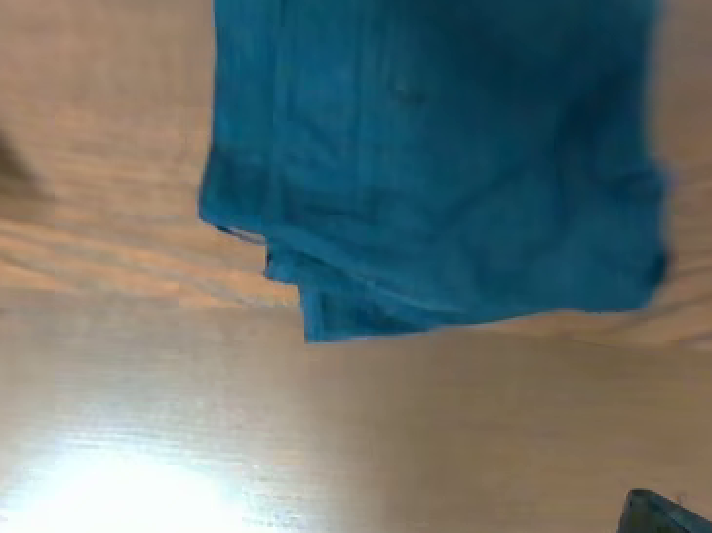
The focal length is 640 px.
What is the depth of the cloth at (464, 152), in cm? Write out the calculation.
Real size ≈ 25.2 cm
Edges: (211, 152), (648, 152)
Size in pixels = 648 − 211 = 437 px
Distance from the camera = focal length × real size / size in pixels = 640 × 25.2 / 437 = 36.9 cm
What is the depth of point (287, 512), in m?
0.412
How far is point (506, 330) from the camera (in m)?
0.416
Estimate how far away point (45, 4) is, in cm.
41.8
